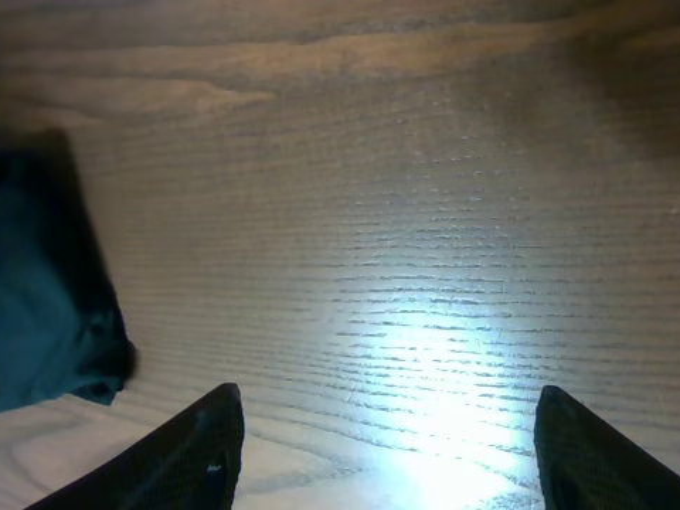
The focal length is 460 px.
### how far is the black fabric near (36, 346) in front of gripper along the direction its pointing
140 mm

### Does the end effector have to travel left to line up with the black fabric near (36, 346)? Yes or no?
Yes

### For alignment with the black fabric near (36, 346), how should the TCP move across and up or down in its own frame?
Left 202 mm, down 84 mm

